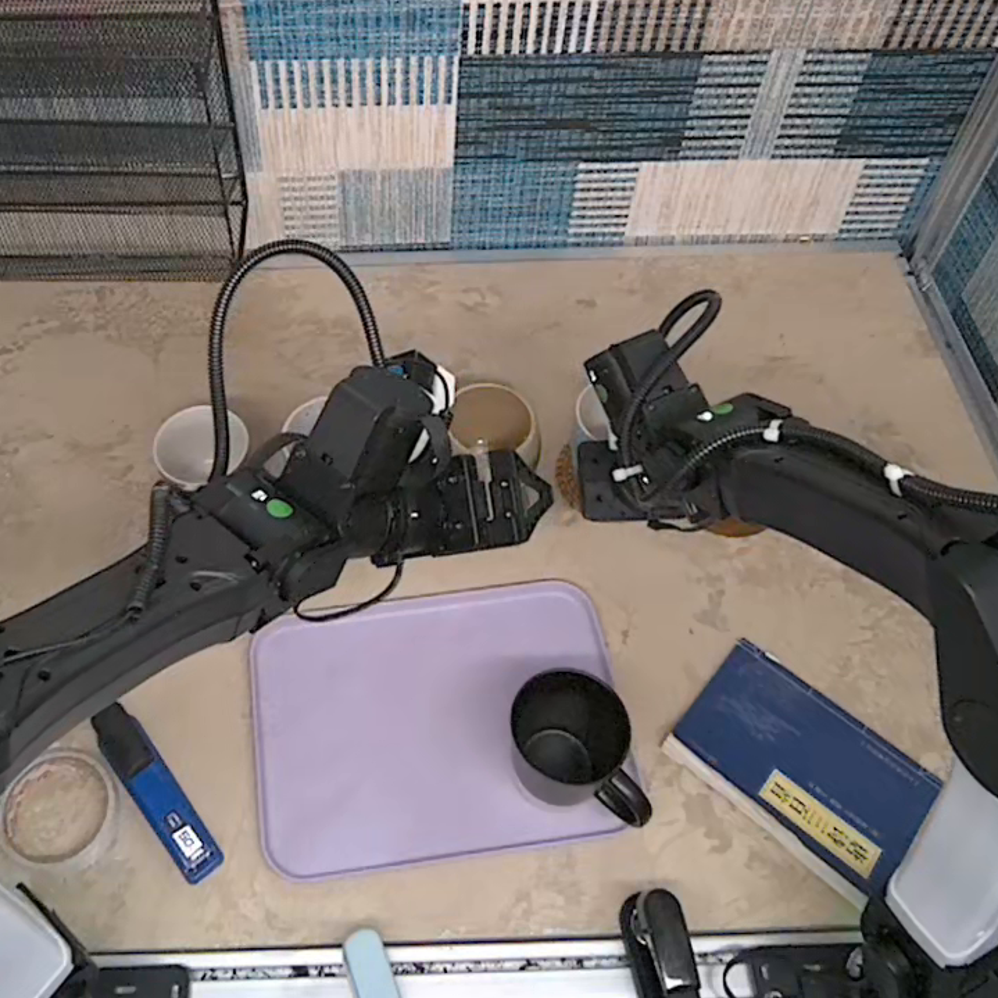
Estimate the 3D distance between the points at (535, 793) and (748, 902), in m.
0.18
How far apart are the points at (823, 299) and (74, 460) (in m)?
0.84
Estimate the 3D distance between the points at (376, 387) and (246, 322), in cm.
55.0
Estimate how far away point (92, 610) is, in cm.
51.5
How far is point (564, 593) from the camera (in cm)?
94.7
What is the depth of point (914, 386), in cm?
111.4
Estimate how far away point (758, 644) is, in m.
0.92
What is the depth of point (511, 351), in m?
1.16
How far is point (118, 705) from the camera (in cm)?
84.1
